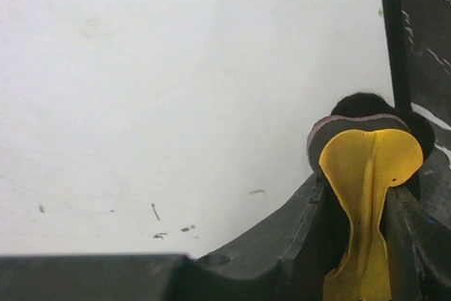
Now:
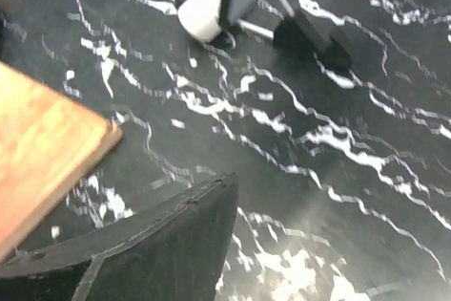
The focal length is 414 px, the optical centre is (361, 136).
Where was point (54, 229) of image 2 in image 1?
out of view
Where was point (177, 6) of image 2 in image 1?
out of view
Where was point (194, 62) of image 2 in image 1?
out of view
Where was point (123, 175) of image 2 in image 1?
out of view
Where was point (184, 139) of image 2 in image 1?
out of view
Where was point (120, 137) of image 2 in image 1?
out of view
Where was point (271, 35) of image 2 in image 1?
out of view
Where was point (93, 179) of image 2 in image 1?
out of view
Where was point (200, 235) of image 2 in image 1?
on the gripper
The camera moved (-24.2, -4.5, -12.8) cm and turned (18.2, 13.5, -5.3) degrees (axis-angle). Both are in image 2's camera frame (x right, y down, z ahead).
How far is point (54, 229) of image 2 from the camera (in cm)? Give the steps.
Same point in image 1: out of view, so can't triangulate
Depth: about 25.7 cm
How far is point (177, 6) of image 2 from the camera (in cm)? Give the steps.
Same point in image 1: out of view, so can't triangulate
Depth: about 36.8 cm
